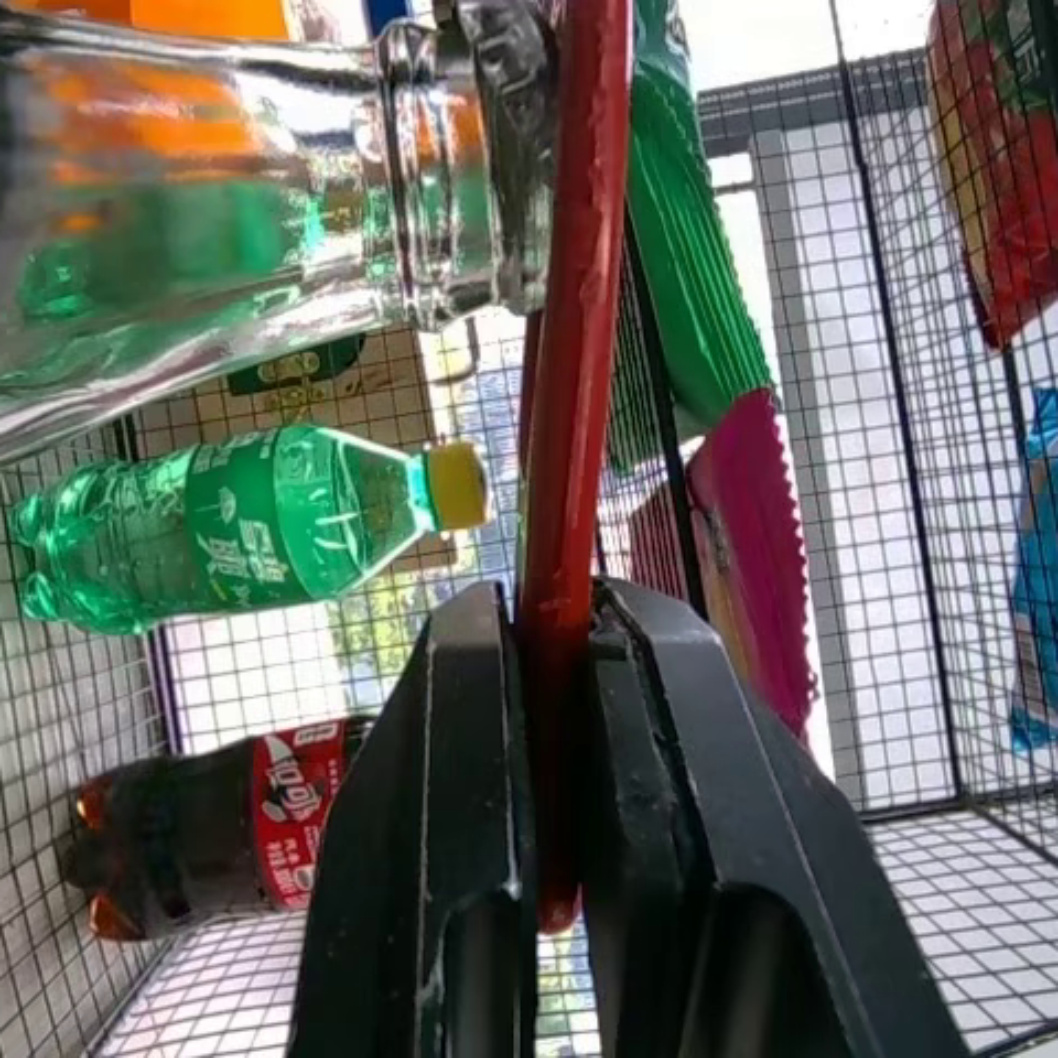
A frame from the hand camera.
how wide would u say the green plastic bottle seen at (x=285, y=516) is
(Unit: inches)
2.2
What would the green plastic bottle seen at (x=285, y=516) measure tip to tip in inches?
6.1
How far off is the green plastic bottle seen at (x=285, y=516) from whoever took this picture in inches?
10.7
